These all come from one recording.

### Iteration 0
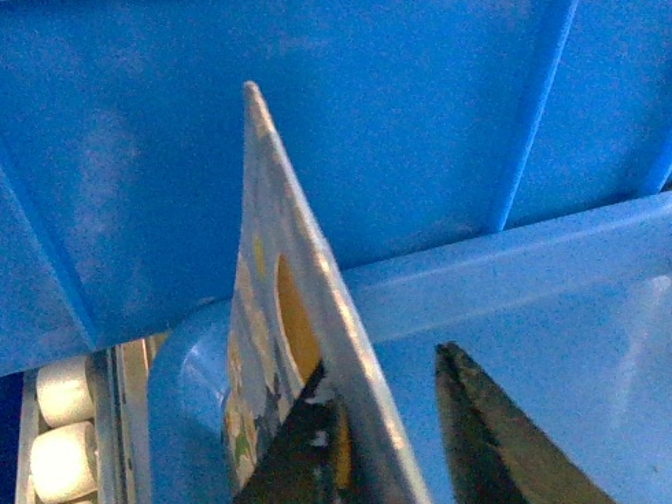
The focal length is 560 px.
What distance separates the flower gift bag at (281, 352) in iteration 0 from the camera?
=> 119 mm, roughly.
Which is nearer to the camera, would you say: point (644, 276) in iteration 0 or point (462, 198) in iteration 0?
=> It looks like point (462, 198) in iteration 0 is nearer.

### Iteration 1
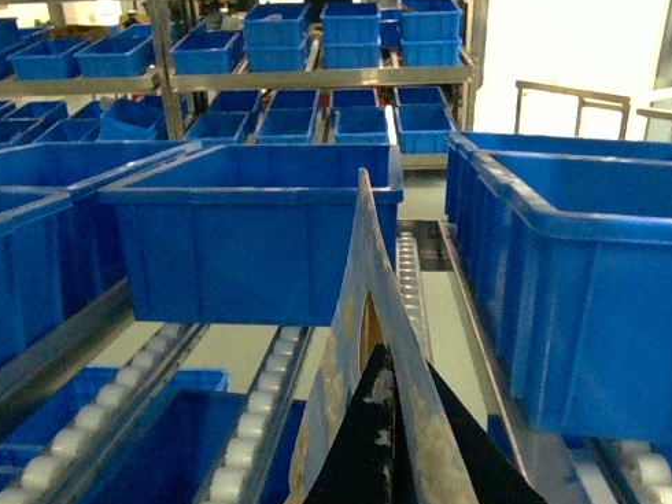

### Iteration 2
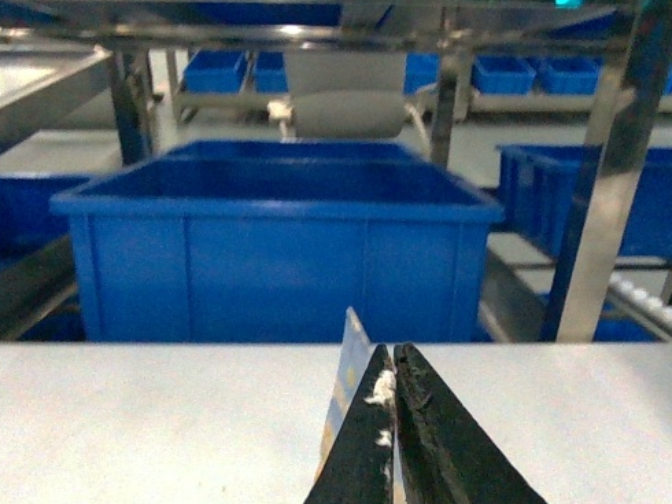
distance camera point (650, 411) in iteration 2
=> The camera is 470 mm from point (650, 411) in iteration 2.
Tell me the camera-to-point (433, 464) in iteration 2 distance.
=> Point (433, 464) in iteration 2 sits about 77 mm away.
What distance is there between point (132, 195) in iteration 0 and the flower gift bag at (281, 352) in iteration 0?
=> Approximately 97 mm.
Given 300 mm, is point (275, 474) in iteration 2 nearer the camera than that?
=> nope
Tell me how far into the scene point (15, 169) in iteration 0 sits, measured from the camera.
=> It's about 165 mm away.
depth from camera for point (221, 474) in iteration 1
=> The camera is 471 mm from point (221, 474) in iteration 1.
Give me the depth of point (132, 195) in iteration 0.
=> It's roughly 186 mm from the lens.
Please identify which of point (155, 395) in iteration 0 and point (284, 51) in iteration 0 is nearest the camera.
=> Point (284, 51) in iteration 0.
